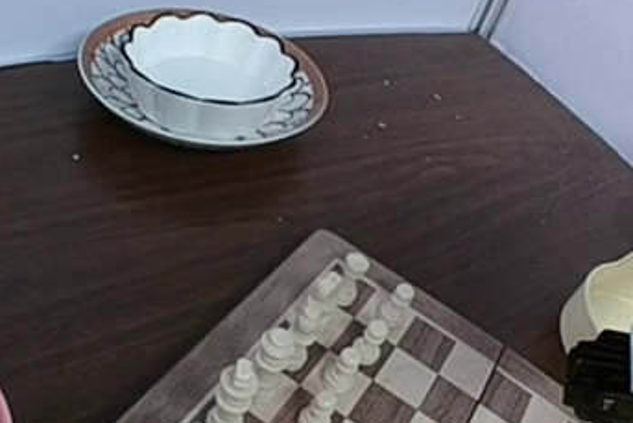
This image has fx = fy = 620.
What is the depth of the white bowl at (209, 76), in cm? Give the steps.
True span ≈ 12.9 cm
Opposite edges: (129, 62), (287, 89)
Span in pixels = sqrt((287 - 129)^2 + (89 - 62)^2) = 160 px
Distance from the camera = focal length * true span / span in pixels = 620 * 12.9 / 160 = 50.0 cm
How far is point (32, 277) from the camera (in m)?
0.35
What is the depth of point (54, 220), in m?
0.39
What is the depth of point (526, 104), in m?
0.69
